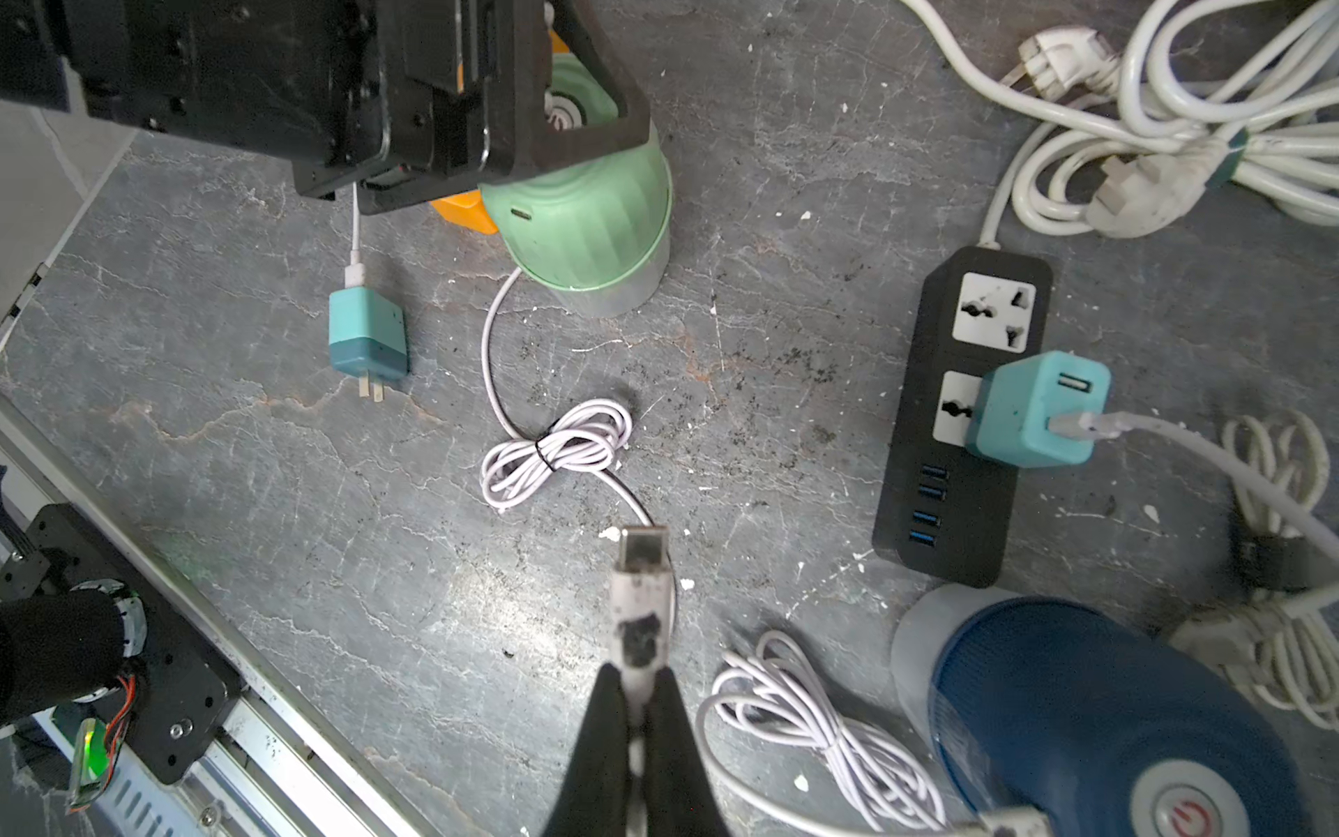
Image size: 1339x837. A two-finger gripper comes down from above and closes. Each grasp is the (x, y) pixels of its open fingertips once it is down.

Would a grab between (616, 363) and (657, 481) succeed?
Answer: No

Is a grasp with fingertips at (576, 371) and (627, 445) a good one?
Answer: No

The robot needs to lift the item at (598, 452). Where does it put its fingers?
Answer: [[547, 412], [575, 495]]

